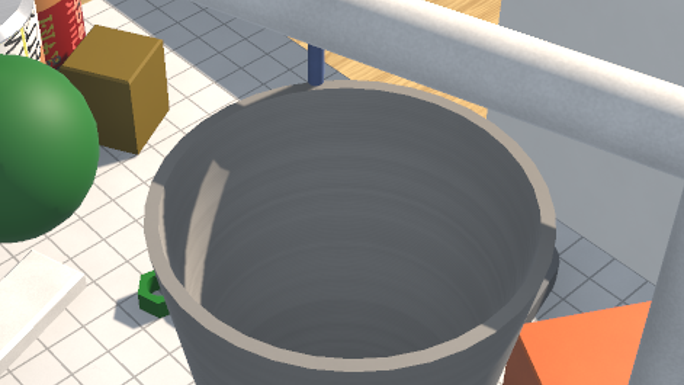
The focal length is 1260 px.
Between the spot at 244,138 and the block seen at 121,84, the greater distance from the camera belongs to the block seen at 121,84.
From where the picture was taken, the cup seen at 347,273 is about 31.9 centimeters away.
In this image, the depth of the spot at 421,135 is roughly 29.1 centimeters.
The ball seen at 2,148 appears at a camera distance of 34.9 centimeters.
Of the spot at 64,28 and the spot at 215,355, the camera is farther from the spot at 64,28.
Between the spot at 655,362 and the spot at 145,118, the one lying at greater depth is the spot at 145,118.
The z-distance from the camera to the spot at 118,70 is 60.4 centimeters.
